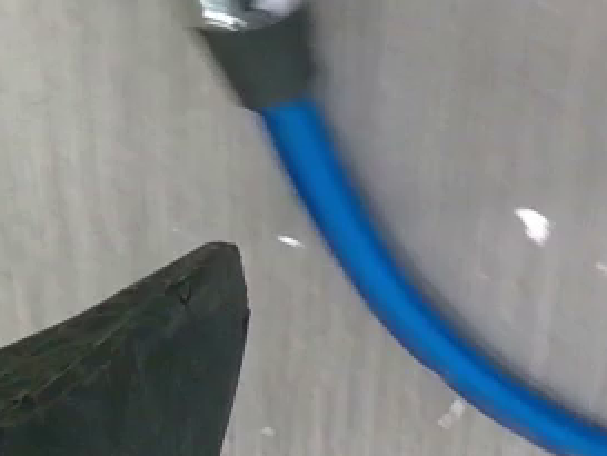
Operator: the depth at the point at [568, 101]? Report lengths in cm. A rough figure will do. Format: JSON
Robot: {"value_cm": 23}
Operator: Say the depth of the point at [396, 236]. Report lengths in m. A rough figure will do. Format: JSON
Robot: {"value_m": 0.25}
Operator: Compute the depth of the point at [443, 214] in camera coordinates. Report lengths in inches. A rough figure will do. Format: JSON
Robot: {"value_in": 10}
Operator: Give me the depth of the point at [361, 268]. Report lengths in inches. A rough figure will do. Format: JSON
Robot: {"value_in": 9}
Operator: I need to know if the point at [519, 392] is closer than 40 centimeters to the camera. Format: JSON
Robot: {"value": true}
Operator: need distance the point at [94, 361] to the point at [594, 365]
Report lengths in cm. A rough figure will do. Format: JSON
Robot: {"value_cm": 20}
